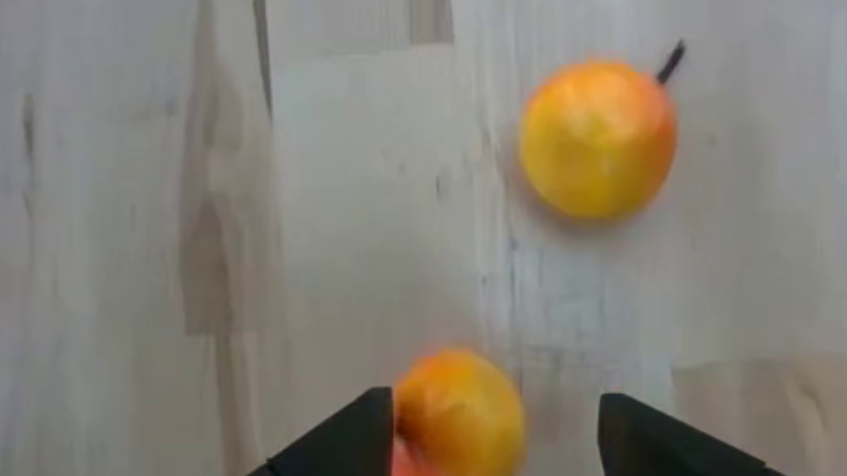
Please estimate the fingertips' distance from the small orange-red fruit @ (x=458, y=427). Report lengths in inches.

0.3 in

